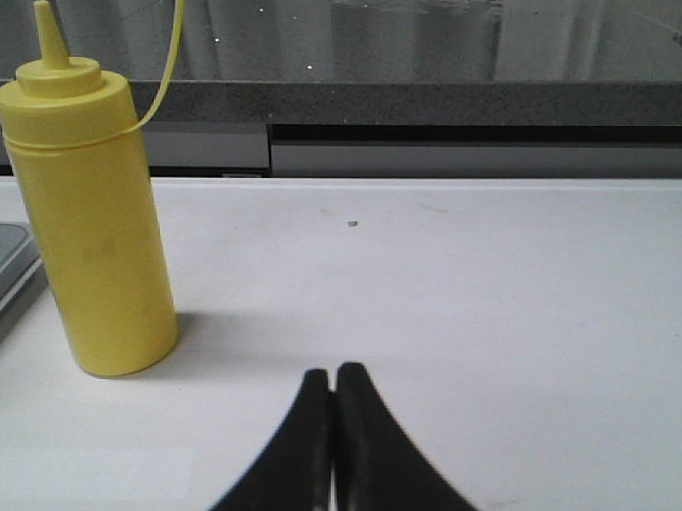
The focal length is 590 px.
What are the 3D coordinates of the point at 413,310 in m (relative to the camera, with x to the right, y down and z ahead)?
(0.049, 0.037, 0.405)

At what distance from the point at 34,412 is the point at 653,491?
31.7 centimetres

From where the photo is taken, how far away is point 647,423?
0.32 meters

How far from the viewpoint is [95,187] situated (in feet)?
0.94

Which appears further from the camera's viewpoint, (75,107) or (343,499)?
(75,107)

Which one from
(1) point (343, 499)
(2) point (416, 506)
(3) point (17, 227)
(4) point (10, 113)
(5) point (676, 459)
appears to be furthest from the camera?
(3) point (17, 227)

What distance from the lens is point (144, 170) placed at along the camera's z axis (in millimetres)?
310

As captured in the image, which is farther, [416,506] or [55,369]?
[55,369]

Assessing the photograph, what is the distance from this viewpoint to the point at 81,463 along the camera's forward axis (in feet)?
0.98

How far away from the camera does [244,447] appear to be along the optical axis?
30.8cm

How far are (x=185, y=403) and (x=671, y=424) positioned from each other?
0.26 meters

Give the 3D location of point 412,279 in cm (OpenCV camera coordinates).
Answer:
(5.2, 1.7, 43.7)

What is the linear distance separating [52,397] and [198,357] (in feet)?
0.27

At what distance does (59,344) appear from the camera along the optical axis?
37.5 cm

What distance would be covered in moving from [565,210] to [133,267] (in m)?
0.37

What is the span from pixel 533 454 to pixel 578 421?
0.04m

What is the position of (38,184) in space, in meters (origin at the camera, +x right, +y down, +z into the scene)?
(-0.142, -0.033, 0.279)

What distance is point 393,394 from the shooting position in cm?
33.9

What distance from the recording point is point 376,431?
0.09 meters

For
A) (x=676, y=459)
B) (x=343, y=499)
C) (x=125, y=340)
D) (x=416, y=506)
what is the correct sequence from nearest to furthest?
1. (x=416, y=506)
2. (x=343, y=499)
3. (x=676, y=459)
4. (x=125, y=340)

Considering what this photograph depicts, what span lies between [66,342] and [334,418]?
0.33 metres

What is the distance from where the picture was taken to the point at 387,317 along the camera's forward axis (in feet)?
1.31

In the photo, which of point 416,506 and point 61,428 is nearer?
point 416,506
